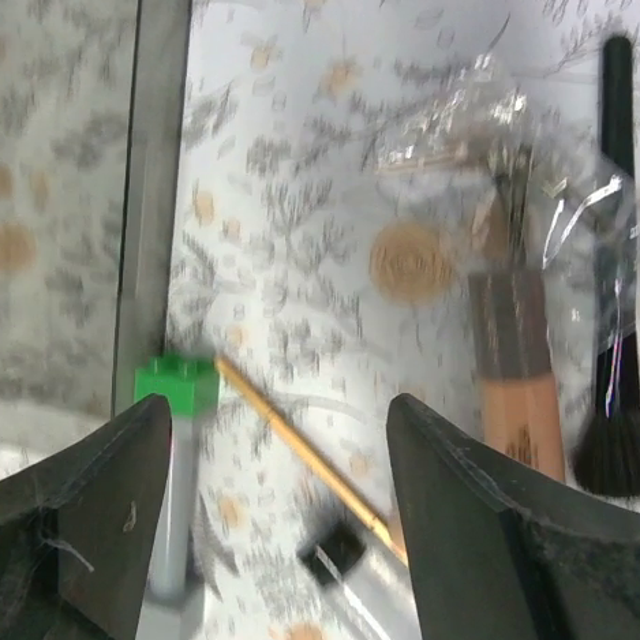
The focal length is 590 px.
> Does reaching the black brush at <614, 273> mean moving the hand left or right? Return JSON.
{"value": "right"}
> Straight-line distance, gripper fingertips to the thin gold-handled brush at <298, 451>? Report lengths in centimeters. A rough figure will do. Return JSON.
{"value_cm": 15}
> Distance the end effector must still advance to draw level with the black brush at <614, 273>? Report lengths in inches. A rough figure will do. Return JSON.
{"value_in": 4}
